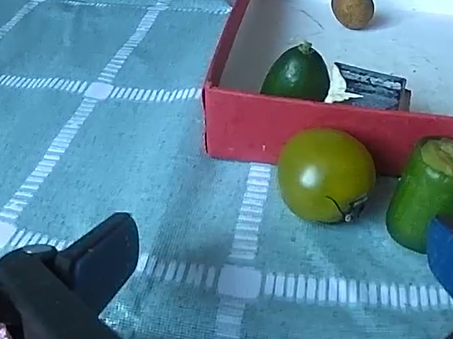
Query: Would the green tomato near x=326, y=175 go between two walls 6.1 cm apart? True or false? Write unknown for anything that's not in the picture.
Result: true
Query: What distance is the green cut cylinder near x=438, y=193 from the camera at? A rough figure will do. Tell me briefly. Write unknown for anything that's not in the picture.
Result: It's about 17 cm away.
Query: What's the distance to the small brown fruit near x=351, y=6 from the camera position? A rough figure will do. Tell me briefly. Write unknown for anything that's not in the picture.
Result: 31 cm.
